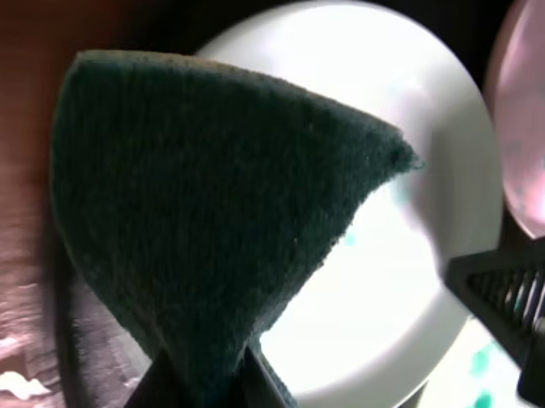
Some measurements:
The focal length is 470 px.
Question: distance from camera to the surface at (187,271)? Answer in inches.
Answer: Approximately 3.1 inches

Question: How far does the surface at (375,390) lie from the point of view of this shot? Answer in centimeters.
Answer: Approximately 22.8 centimeters

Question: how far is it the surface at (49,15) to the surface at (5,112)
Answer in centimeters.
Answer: Approximately 3.6 centimeters

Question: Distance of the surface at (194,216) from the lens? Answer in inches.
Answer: Approximately 3.1 inches

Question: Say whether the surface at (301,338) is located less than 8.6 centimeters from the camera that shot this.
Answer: No

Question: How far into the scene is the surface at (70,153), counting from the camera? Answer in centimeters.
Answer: Approximately 8.2 centimeters

